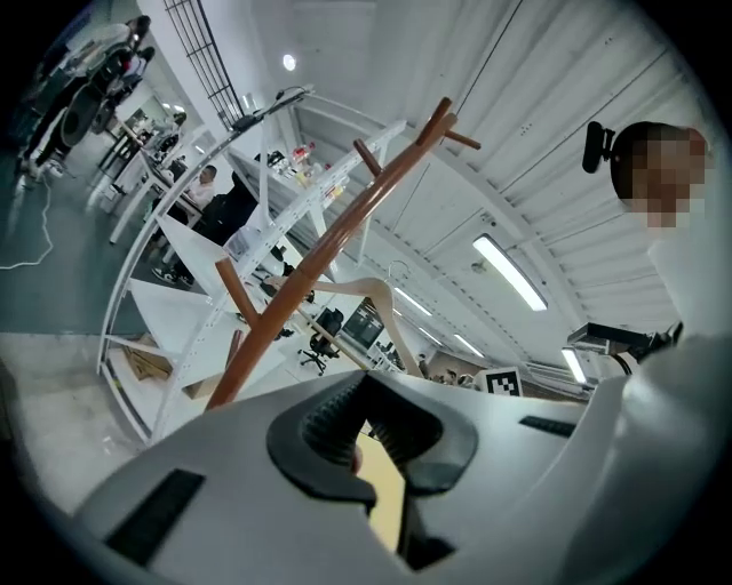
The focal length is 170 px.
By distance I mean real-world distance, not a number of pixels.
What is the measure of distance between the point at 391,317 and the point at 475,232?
2.163 meters

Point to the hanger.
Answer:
(373, 285)

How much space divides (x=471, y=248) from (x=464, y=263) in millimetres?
402

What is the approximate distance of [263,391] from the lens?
147.0cm

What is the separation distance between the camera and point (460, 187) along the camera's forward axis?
149.5cm

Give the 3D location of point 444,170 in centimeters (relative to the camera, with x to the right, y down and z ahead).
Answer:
(70.5, -107.4, 127.6)

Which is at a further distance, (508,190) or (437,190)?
(437,190)

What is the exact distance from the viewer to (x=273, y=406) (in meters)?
0.063

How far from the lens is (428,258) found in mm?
3118

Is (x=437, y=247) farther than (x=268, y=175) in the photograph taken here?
Yes

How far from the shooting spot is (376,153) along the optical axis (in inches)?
24.75

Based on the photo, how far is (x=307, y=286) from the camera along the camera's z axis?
208mm

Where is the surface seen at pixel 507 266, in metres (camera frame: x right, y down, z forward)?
(1.426, -0.242, 1.437)

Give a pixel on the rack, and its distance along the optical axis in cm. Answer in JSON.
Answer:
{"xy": [332, 246], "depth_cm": 21.7}

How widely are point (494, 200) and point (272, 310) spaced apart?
1.817m

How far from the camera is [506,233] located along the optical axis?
151.8 centimetres

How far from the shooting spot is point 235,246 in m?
0.910

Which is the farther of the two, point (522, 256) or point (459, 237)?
point (459, 237)

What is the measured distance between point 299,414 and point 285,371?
2.562 meters
